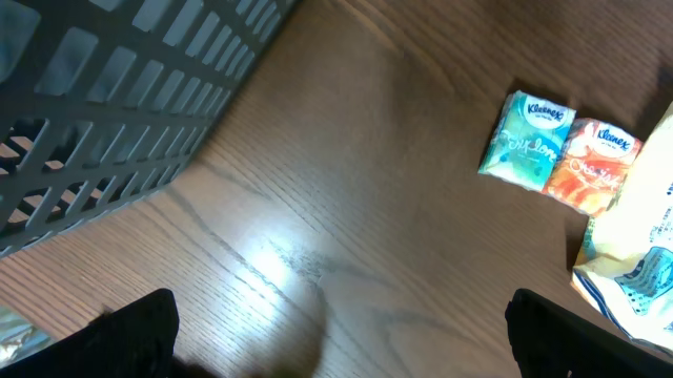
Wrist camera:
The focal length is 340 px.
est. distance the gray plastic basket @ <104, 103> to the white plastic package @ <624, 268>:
15 inches
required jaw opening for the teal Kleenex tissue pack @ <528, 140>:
2 inches
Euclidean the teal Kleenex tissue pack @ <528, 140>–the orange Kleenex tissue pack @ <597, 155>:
2 inches
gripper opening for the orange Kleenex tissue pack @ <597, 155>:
2 inches
